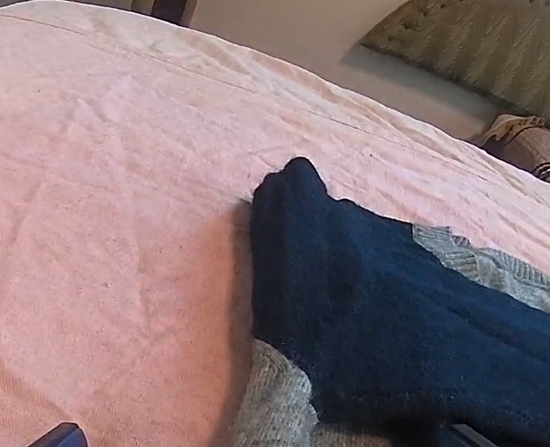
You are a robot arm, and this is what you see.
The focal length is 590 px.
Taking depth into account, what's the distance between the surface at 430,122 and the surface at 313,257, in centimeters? 127.4 cm
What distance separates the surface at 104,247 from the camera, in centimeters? 22.3 cm
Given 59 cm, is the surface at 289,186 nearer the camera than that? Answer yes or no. yes
